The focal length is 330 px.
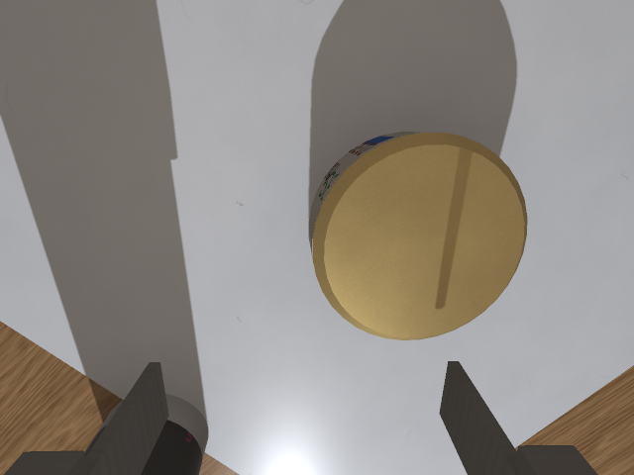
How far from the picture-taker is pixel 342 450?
0.200 meters

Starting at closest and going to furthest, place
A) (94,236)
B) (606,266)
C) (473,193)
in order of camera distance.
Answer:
(473,193) < (94,236) < (606,266)

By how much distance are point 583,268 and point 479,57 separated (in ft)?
0.398

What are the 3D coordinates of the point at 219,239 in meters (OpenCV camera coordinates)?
(-0.045, 0.001, 0.154)

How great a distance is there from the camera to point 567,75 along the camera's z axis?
0.144 m

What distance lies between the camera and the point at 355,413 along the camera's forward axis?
0.192 m

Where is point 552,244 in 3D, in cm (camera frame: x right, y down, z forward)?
(11.9, 0.4, 16.8)

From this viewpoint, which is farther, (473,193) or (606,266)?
(606,266)

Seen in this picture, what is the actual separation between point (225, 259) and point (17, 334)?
10.9cm

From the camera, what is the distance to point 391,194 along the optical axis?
0.386 feet

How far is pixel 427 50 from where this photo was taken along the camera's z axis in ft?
0.447

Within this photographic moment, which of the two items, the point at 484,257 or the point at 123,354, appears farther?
the point at 123,354

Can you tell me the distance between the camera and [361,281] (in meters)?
0.127

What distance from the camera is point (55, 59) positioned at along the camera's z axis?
12.7 centimetres

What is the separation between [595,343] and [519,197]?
0.433ft

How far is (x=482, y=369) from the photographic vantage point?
189mm

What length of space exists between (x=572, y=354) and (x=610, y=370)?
30 millimetres
